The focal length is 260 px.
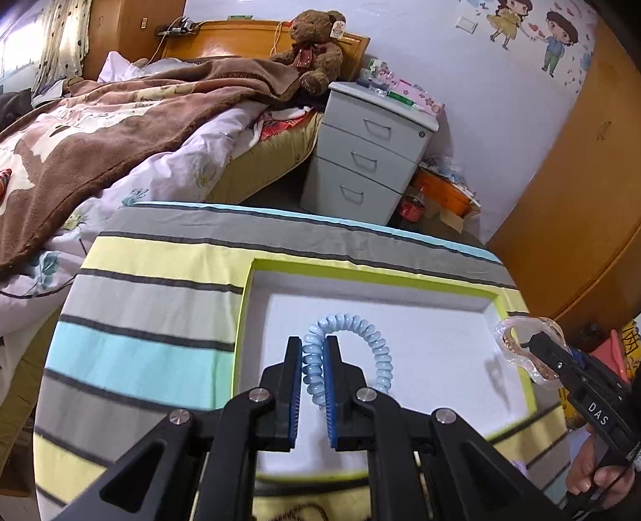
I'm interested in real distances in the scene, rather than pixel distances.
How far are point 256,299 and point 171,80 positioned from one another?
1.11 m

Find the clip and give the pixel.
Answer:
(525, 349)

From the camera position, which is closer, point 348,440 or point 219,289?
point 348,440

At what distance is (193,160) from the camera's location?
430 mm

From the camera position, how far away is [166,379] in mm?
139

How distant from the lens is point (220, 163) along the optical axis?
501 mm

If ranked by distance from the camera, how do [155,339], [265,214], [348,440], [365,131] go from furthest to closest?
[365,131], [265,214], [155,339], [348,440]

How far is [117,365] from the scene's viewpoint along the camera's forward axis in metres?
0.13

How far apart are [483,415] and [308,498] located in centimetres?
17.6

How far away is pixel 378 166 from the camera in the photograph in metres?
0.90

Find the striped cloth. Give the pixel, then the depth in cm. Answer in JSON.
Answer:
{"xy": [147, 290], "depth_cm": 17.9}

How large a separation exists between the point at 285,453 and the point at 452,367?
167 mm

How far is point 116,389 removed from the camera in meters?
0.12

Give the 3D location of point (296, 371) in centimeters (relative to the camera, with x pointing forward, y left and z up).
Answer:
(8.9, 0.9, -4.1)

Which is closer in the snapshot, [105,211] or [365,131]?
[105,211]

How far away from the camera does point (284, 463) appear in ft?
0.41

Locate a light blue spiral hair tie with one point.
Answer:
(368,337)

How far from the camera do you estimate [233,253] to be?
0.23 metres

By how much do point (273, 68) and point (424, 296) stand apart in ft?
3.34

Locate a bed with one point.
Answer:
[83,126]

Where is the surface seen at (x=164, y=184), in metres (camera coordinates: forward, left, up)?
(0.374, 0.266, 0.134)

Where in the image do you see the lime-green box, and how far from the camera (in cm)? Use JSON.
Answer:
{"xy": [248, 283], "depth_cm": 17.9}

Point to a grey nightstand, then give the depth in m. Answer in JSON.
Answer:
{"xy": [368, 151], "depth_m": 0.874}
